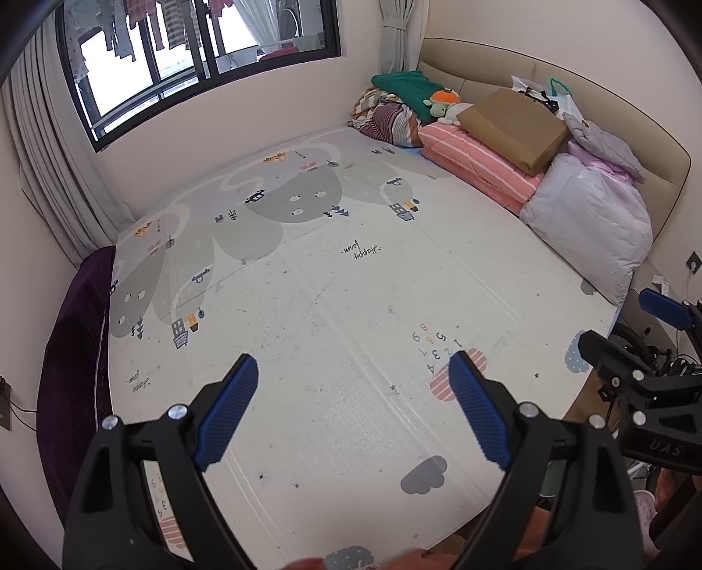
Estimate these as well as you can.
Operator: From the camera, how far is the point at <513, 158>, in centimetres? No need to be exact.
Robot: 76 cm
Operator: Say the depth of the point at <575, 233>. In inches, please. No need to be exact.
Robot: 25 in
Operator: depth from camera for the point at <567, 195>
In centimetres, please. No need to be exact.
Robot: 63 cm
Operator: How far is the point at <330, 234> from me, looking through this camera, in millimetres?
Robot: 842 mm
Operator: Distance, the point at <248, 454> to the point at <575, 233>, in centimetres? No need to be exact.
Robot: 110 cm
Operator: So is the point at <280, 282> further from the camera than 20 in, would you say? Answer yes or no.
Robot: yes
